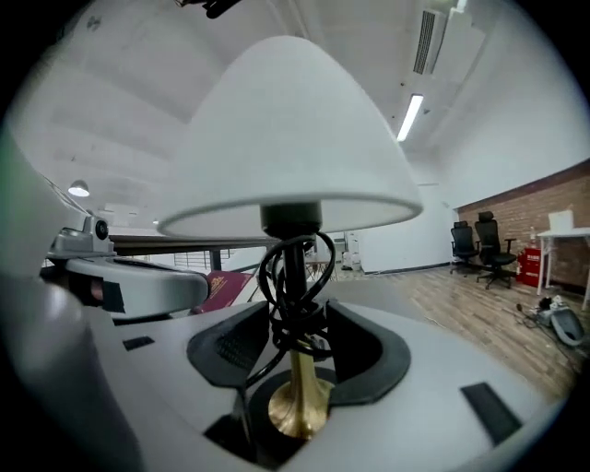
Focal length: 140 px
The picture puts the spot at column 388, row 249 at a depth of 3.13 m.
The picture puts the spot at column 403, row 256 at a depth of 2.97 m.
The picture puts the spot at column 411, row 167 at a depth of 2.86 m.
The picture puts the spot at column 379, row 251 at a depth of 3.23 m.
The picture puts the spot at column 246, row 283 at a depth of 0.36 m.
